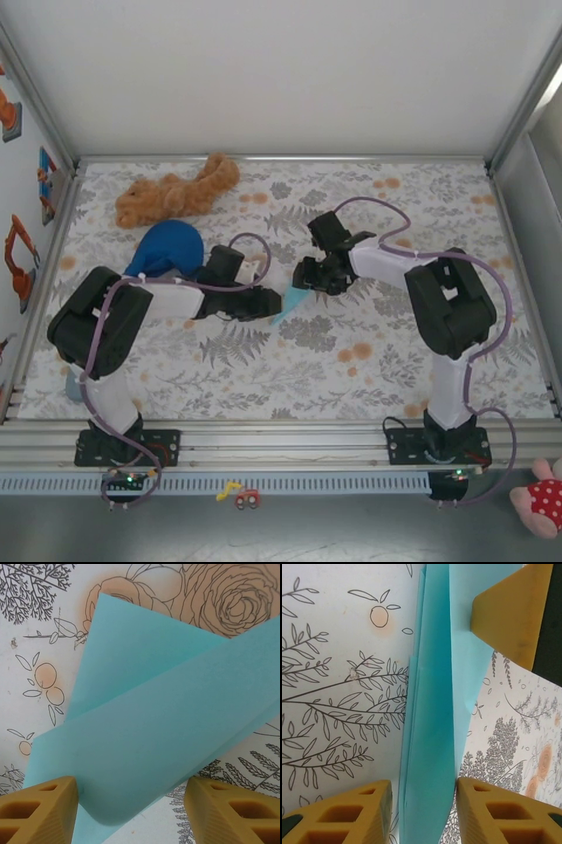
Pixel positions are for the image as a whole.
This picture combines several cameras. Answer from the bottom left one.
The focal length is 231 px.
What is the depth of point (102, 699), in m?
0.092
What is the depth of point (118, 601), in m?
0.083
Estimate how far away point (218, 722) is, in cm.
7.4
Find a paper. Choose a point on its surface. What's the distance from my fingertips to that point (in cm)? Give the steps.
Where the fingertips would meet: at (134, 787), depth ≈ 9.4 cm
Paper: at (167, 739), depth ≈ 8.0 cm
Ahead = object depth - fingertip depth = 8.0 - 9.4 = -1.4 cm
Right of the fingertips ≈ 1.1 cm
Down from the fingertips ≈ -2.2 cm
Total distance = sqrt(ahead^2 + right^2 + down^2) = sqrt((-1.4)^2 + 1.1^2 + (-2.2)^2) = 2.8 cm
